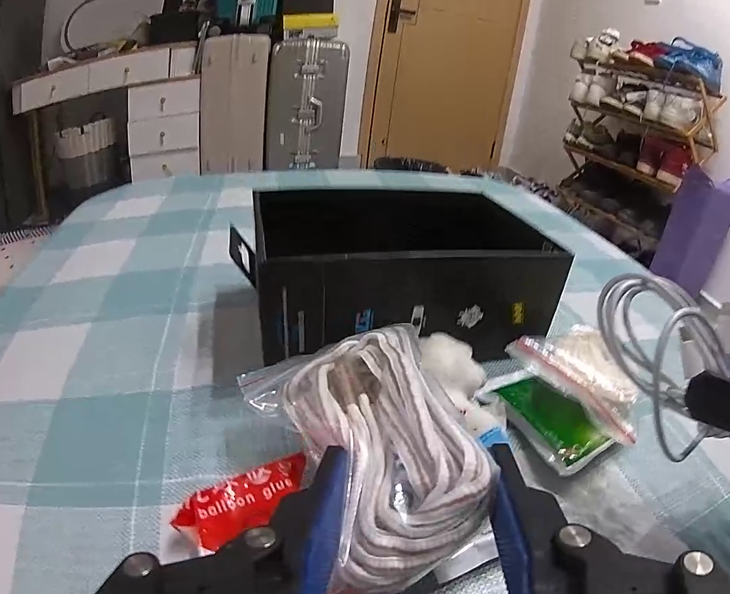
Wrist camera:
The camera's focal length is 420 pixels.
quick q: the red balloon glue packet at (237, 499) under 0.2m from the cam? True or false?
true

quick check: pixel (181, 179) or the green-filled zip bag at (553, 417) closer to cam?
the green-filled zip bag at (553, 417)

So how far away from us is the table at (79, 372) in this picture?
0.211m

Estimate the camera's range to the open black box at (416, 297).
0.209m

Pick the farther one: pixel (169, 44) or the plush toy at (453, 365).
pixel (169, 44)

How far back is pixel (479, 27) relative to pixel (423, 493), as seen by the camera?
1.984m

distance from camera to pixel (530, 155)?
2.348m

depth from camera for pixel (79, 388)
0.200m

